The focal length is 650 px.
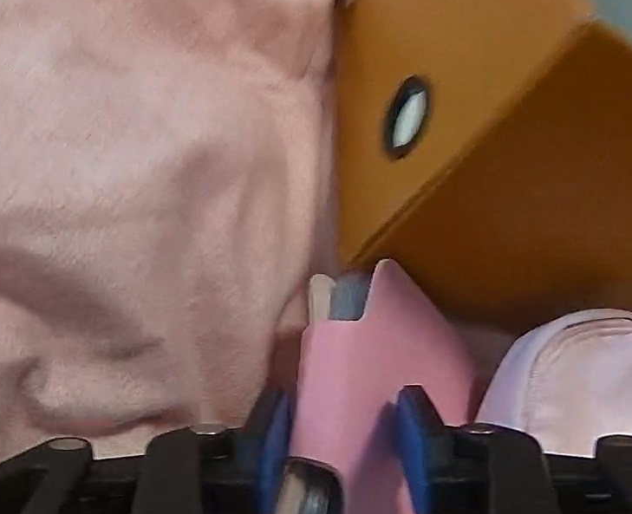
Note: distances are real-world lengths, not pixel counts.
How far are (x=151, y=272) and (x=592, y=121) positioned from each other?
122 mm

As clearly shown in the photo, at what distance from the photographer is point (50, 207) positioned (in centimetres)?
13.0

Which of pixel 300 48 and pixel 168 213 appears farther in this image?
pixel 300 48

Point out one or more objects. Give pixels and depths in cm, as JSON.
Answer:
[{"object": "pink leather-look case", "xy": [374, 364], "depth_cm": 16.2}]

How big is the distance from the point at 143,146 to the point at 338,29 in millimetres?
155

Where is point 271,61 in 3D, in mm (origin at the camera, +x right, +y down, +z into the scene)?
(-18, -76, 246)

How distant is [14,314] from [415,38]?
15.8 centimetres

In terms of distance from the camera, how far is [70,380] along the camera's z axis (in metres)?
0.134

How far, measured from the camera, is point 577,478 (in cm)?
8.9

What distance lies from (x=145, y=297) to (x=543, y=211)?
12.0 cm

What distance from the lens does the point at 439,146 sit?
18.4 cm

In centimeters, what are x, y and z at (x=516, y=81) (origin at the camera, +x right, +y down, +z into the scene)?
(5.2, -4.6, 15.8)

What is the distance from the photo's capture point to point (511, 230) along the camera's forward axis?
198mm

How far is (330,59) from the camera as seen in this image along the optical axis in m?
0.275

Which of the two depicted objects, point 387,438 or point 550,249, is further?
point 550,249

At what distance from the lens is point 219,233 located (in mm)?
179

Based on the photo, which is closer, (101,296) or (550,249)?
(101,296)

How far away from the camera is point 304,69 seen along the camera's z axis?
10.26 inches
